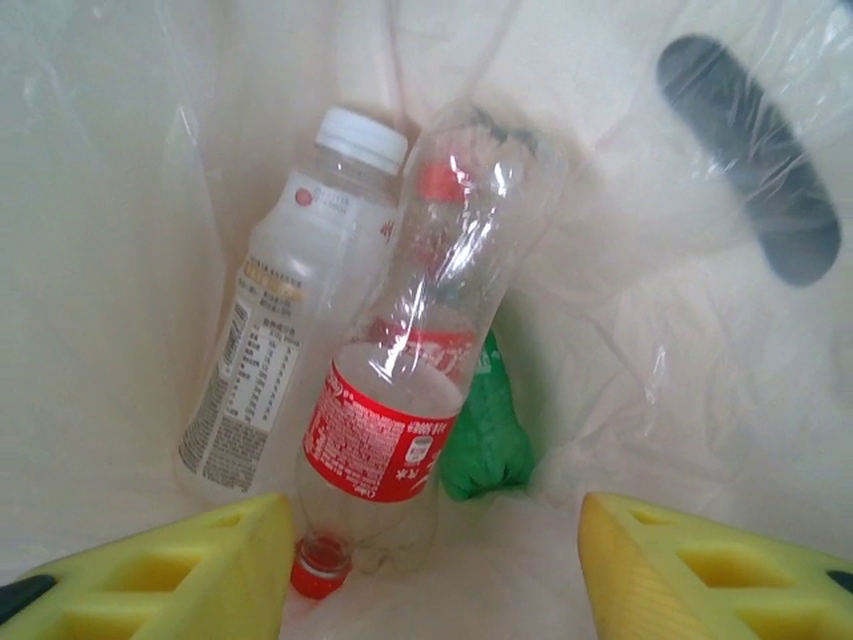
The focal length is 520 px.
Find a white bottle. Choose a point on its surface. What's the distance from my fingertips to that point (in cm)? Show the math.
Where the fingertips would meet: at (436, 519), depth ≈ 9.3 cm
White bottle: at (312, 266), depth ≈ 23.0 cm
Forward = object depth − fingertip depth = 23.0 − 9.3 = 13.7 cm
Right of the fingertips ≈ -5.2 cm
Down from the fingertips ≈ -6.1 cm
Total distance = √(forward² + right² + down²) = √(13.7² + (-5.2)² + (-6.1)²) = 15.9 cm
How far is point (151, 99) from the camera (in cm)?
17.7
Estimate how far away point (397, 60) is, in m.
0.220
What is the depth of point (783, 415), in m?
0.157
